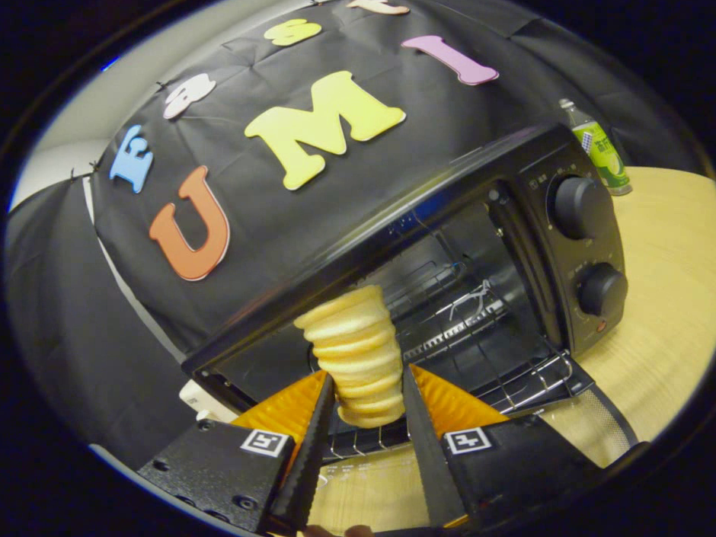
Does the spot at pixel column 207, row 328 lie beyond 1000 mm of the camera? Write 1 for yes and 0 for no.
0
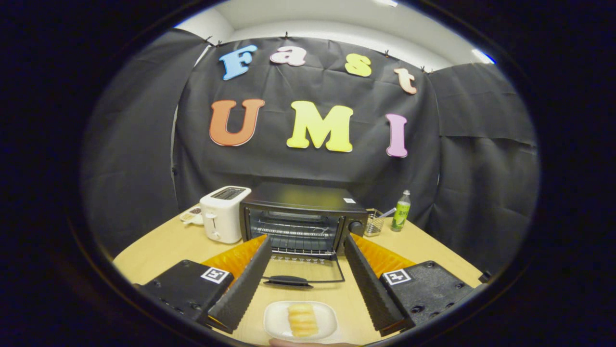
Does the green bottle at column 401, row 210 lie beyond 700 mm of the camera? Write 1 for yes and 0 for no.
0
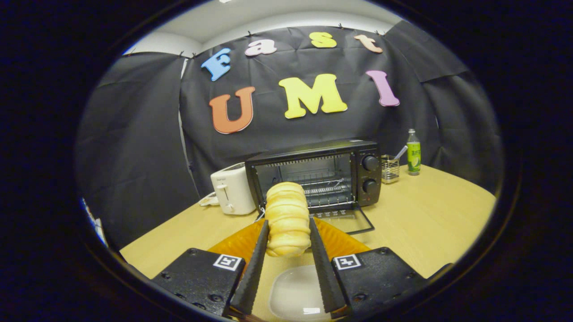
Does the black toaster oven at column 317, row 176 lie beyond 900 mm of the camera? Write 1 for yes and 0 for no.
0
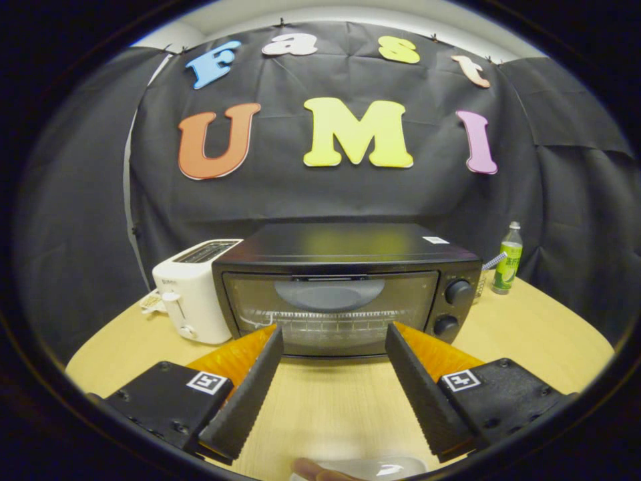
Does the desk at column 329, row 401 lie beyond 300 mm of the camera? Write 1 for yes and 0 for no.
0
